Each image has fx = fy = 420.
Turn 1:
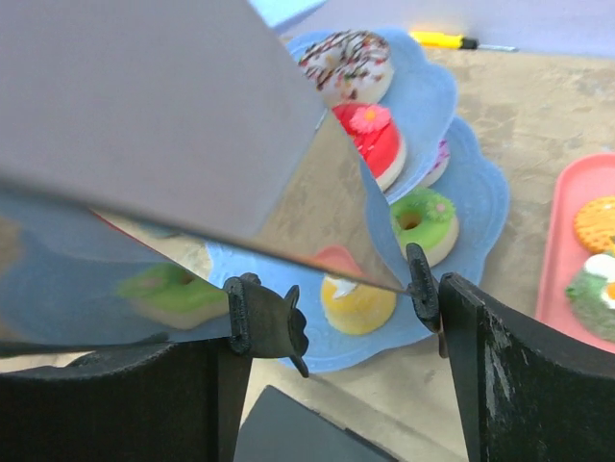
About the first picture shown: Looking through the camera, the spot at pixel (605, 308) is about 215 mm away.
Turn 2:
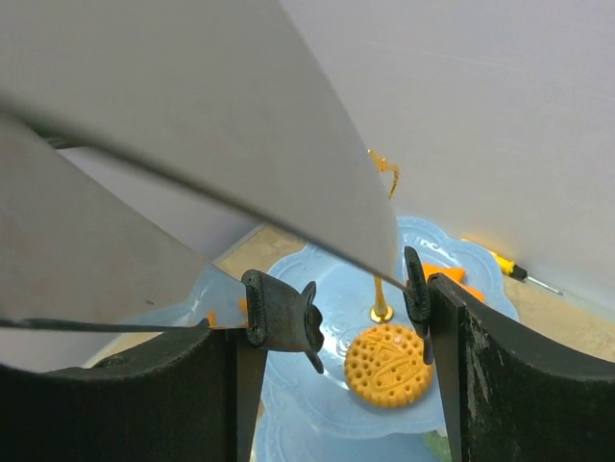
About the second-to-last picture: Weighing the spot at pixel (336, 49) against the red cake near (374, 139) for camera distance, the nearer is the red cake near (374, 139).
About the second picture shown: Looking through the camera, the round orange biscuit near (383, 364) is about 218 mm away.
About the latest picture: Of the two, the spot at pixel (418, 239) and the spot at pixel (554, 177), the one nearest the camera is the spot at pixel (418, 239).
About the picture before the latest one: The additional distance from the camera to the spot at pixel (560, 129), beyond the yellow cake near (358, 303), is 50 mm.
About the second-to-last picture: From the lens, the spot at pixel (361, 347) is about 281 mm away.
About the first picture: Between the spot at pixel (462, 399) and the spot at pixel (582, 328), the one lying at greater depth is the spot at pixel (582, 328).
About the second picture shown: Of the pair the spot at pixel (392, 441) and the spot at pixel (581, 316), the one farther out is the spot at pixel (581, 316).
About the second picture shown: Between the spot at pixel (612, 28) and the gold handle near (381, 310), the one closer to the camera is the gold handle near (381, 310).
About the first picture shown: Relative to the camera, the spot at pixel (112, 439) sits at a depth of 64 mm.
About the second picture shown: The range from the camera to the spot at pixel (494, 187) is 475 mm.
